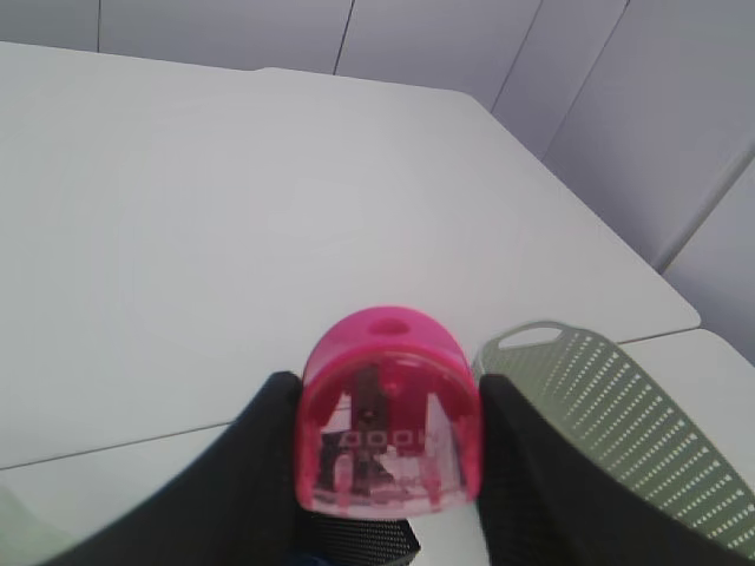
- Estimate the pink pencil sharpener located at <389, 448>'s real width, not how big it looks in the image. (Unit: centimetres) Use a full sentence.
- The estimated width of the pink pencil sharpener located at <389, 448> is 3.3 centimetres.
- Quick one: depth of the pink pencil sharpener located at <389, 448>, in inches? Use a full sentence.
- The pink pencil sharpener located at <389, 448> appears at a camera distance of 4.2 inches.
